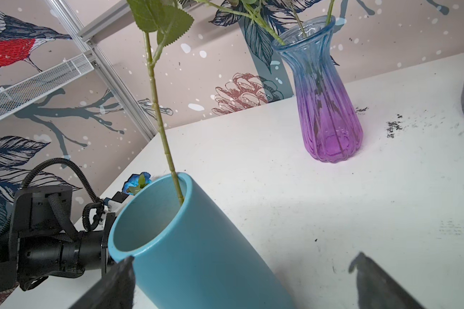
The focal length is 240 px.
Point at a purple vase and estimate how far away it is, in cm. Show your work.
Position in the image: (329, 122)
Opposite edges: (304, 37), (337, 162)
Size in the image = sqrt((337 - 304)^2 + (162 - 37)^2) = 129 px
True size: about 21.4 cm
Depth = focal length * true size / size in the image = 240 * 21.4 / 129 = 39.8 cm
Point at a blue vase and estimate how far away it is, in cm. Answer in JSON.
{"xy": [203, 275], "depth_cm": 16.8}
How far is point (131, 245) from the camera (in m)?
0.18
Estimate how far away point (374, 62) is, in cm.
61.6
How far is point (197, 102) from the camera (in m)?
0.88
